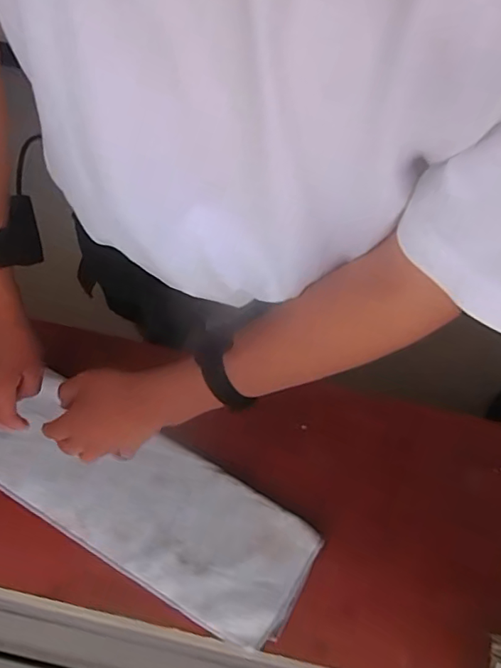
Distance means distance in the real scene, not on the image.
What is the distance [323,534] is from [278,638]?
123 mm

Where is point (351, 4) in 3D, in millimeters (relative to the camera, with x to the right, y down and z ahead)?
(32, -108, 180)

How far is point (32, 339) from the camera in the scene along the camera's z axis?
0.510 metres

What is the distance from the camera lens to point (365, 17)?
18.2 centimetres

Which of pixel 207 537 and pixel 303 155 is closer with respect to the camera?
pixel 303 155

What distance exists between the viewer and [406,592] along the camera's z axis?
61.6cm

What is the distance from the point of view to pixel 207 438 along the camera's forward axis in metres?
0.672

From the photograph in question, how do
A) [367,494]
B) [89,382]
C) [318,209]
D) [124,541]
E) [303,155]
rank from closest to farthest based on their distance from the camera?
1. [303,155]
2. [318,209]
3. [89,382]
4. [124,541]
5. [367,494]

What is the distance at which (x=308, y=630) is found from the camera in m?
0.592

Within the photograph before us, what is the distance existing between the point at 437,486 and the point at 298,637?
240 millimetres

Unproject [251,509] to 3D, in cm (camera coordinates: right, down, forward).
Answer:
(-0.1, 20.6, 62.2)

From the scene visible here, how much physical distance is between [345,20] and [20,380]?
1.477ft

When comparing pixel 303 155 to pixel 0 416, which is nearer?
pixel 303 155

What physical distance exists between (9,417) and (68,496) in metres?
0.134

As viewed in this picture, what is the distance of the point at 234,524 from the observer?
0.616m

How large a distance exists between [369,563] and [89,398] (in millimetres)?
376

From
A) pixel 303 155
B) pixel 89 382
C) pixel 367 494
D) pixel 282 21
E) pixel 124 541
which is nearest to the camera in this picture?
pixel 282 21

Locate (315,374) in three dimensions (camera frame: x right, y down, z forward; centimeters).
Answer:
(4.6, 3.0, 39.0)

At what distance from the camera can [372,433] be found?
68.3 centimetres

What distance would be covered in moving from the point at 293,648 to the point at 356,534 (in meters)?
0.141

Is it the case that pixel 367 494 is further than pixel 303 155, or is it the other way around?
pixel 367 494

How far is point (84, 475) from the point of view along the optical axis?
0.615 metres

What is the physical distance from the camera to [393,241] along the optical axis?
1.118 ft
